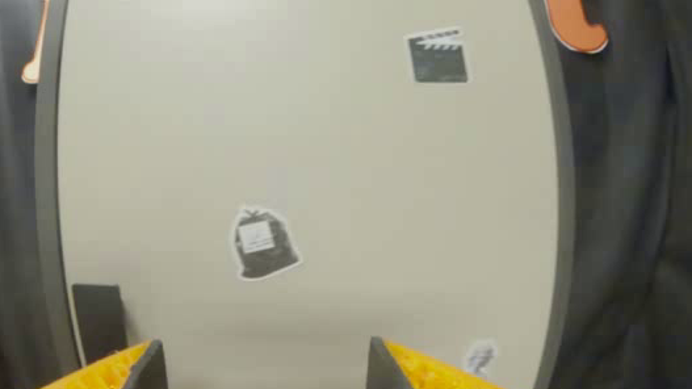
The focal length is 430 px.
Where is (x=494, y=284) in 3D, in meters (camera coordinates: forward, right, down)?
(0.269, 0.100, 0.068)

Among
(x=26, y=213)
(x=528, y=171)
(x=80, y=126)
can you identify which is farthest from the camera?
(x=26, y=213)

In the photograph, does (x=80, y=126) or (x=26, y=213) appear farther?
(x=26, y=213)

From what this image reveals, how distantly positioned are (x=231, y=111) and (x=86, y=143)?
0.300 feet

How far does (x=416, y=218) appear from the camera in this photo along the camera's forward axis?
0.843 feet

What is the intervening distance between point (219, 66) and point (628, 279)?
2.752 ft

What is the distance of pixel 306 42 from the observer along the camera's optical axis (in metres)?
0.243

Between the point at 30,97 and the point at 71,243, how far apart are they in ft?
2.073

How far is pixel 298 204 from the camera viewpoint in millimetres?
244

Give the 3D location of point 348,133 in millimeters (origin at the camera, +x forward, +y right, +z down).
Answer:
(248, 2, -40)

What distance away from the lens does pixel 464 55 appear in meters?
0.261

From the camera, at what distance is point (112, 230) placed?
0.730ft

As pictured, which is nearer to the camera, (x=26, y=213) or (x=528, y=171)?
(x=528, y=171)

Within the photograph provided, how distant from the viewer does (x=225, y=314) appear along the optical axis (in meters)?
0.237

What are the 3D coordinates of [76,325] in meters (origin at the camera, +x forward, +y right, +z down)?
(0.212, -0.158, 0.095)

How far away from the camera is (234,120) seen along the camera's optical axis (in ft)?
0.773

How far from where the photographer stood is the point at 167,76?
0.227 m

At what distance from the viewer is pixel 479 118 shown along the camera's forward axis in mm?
263

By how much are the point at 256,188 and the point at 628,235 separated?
753 mm

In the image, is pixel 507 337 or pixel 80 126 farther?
pixel 507 337

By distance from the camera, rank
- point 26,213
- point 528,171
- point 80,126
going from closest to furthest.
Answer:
1. point 80,126
2. point 528,171
3. point 26,213

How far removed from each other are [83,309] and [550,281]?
0.301m

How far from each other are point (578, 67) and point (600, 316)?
1.827ft
